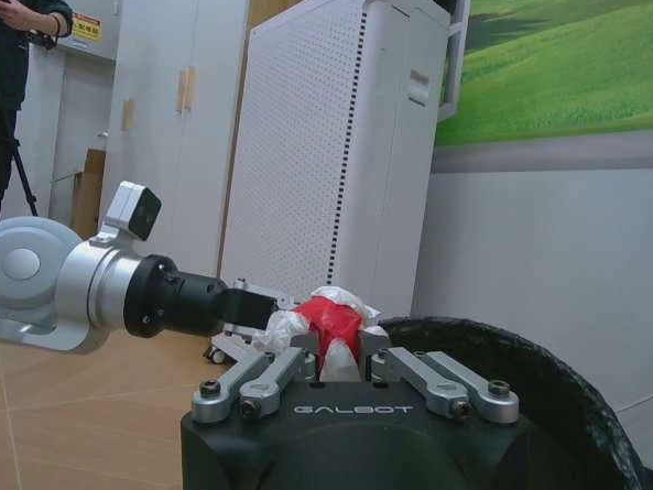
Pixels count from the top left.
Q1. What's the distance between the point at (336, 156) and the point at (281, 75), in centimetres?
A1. about 36.9 cm

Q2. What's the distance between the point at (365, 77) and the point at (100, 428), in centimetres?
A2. about 94.3 cm

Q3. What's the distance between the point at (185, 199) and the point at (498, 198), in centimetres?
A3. about 107.9 cm

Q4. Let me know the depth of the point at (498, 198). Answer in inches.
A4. about 47.4 in

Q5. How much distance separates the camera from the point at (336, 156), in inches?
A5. about 38.6 in

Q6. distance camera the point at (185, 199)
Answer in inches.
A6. about 62.8 in

